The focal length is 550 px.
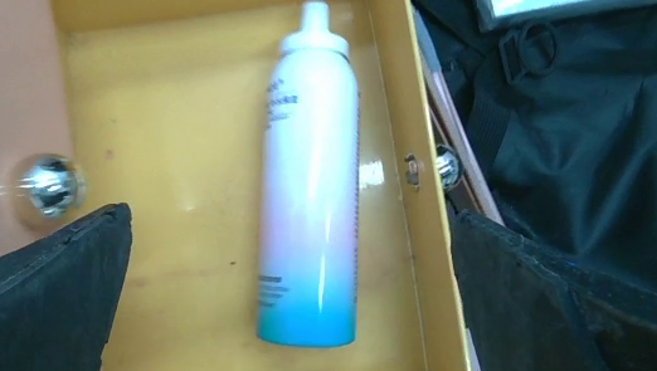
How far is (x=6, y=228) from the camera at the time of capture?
0.496 feet

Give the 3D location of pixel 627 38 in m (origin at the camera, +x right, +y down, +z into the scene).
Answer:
(0.199, -0.099, 0.367)

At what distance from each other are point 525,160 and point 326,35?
6.47 inches

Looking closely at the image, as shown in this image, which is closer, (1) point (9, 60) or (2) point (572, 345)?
(2) point (572, 345)

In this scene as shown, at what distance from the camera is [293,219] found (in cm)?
23.4

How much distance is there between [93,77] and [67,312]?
7.86 inches

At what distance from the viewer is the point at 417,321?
26.4 centimetres

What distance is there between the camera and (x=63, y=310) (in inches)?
4.20

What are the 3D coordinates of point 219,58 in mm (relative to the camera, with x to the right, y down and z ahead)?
(-57, -66, 276)

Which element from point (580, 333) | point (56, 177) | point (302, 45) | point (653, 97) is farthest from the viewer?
point (653, 97)

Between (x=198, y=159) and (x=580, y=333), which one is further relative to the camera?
(x=198, y=159)

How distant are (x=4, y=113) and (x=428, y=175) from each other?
15.0cm

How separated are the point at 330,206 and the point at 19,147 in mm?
122

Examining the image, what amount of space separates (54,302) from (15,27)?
119 mm

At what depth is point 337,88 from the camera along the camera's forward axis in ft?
0.780

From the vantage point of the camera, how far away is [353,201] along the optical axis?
0.241 metres

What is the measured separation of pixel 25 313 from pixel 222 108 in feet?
0.630

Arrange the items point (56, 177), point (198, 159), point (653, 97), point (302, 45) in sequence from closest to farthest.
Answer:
1. point (56, 177)
2. point (302, 45)
3. point (198, 159)
4. point (653, 97)

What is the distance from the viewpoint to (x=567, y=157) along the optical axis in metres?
0.345

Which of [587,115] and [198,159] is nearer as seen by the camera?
[198,159]

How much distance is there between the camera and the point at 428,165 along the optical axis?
21.2 cm

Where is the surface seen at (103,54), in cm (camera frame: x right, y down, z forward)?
(-11.9, -6.9, 27.7)

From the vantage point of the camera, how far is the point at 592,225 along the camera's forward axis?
34.2 centimetres
